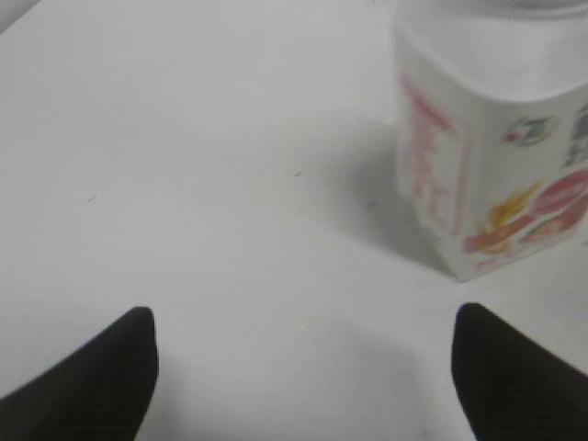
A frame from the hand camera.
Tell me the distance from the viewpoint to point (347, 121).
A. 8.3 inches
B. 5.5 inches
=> A
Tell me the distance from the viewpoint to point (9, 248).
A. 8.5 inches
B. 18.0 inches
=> A
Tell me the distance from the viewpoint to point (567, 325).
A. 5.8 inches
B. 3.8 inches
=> A
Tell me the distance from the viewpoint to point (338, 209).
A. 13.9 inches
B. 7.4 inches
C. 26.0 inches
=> B
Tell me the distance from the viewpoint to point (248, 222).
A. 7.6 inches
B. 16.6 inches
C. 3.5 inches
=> A
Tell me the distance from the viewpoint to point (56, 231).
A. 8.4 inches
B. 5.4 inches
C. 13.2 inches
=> A
